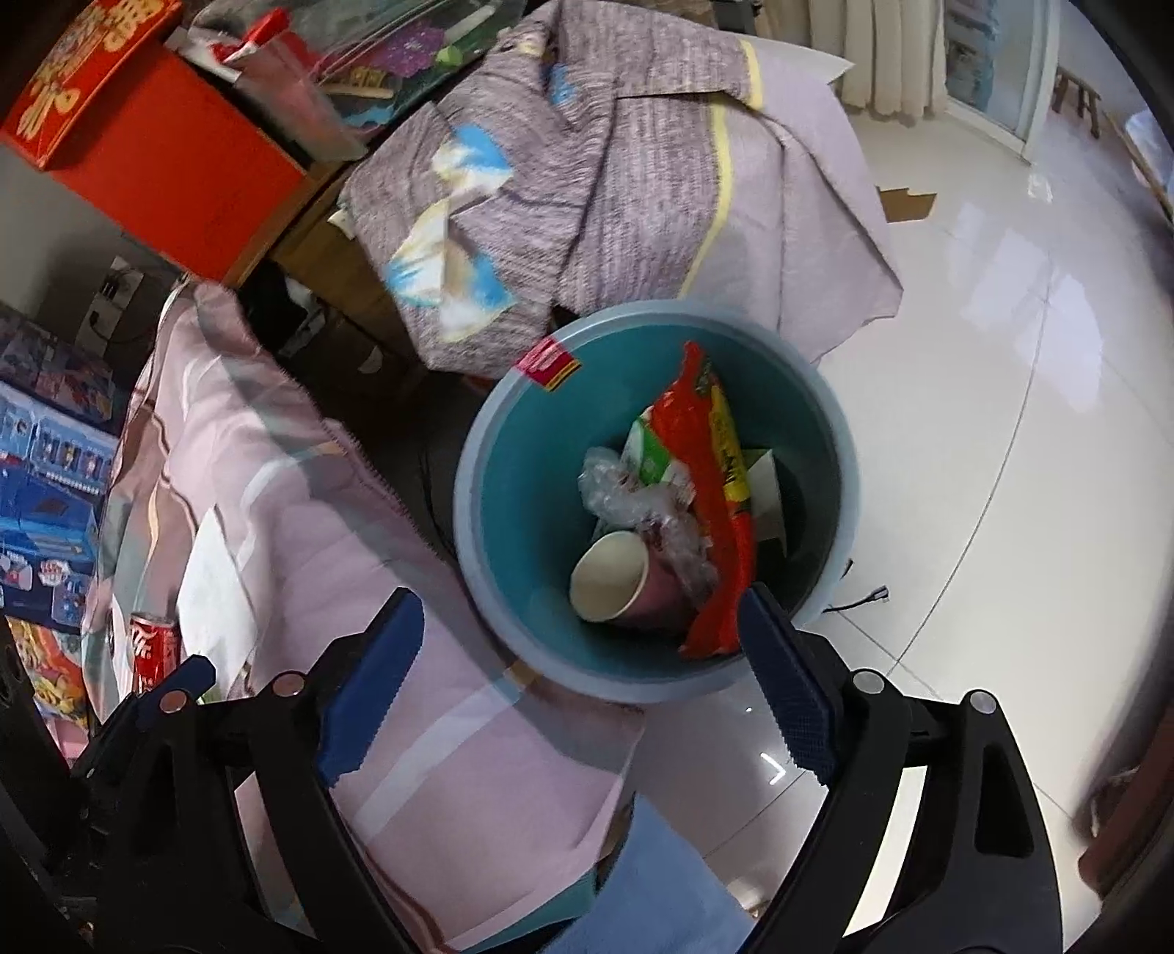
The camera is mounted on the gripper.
(1) the paper cup how wide
[cm] No need to be exact. Leave out the unit.
Solution: 8
(2) distance camera the paper cup
[cm] No need to be exact. Leave out the unit.
Solution: 32
